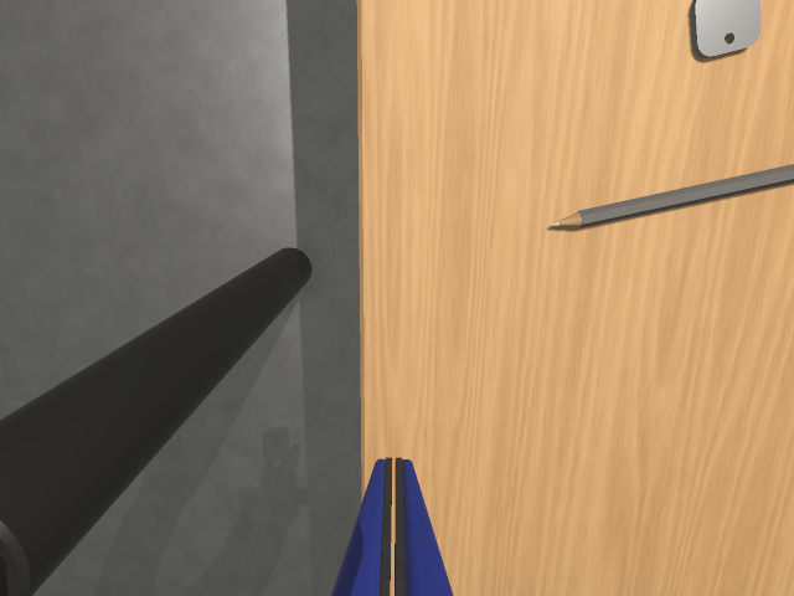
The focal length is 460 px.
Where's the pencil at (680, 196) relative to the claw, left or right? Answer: right
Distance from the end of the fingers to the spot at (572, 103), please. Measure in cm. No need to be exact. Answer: 16
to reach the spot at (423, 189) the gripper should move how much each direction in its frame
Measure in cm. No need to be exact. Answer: right: 1, up: 6, forward: 11
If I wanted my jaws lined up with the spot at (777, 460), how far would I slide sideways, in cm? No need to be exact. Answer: right: 19
